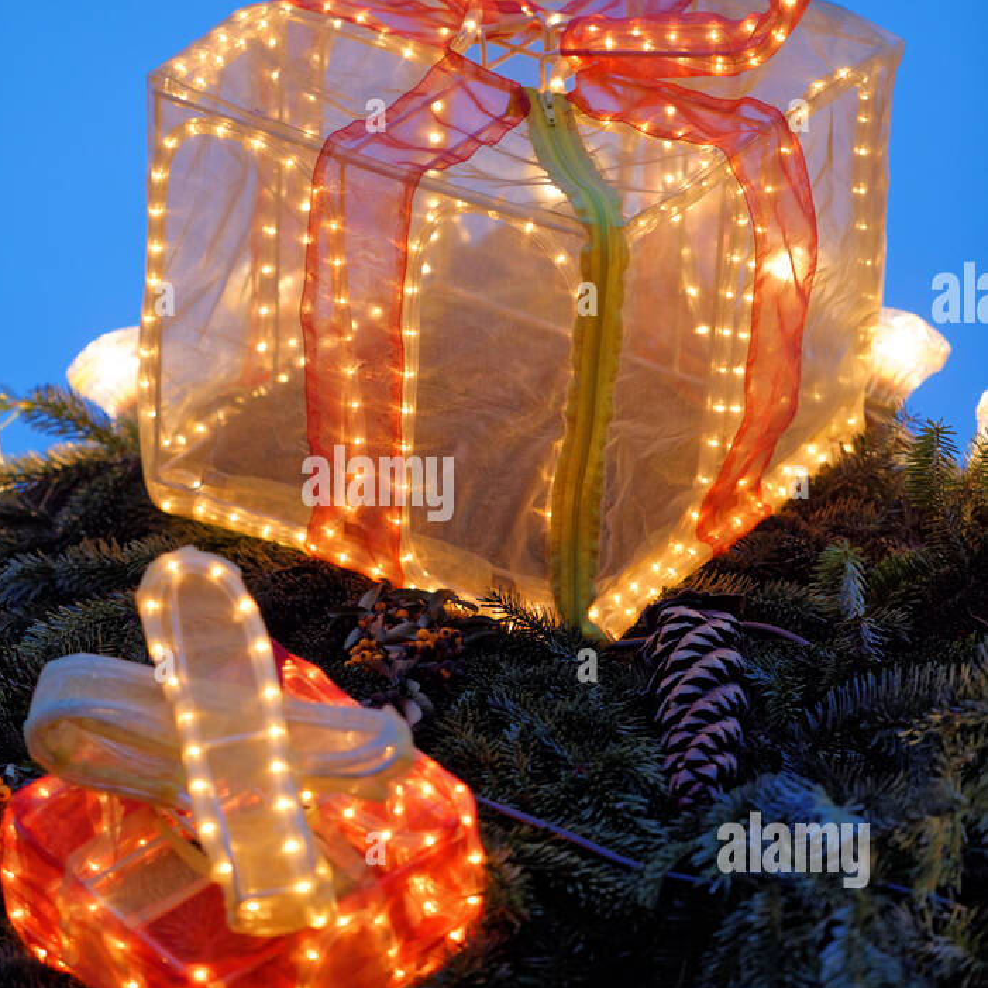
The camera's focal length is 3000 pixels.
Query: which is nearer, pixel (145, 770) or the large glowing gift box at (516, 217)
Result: Pixel (145, 770) is the nearer one.
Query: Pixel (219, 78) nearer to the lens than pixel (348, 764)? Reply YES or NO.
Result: NO.
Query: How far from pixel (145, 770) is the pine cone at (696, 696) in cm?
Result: About 33 centimetres, straight-line.
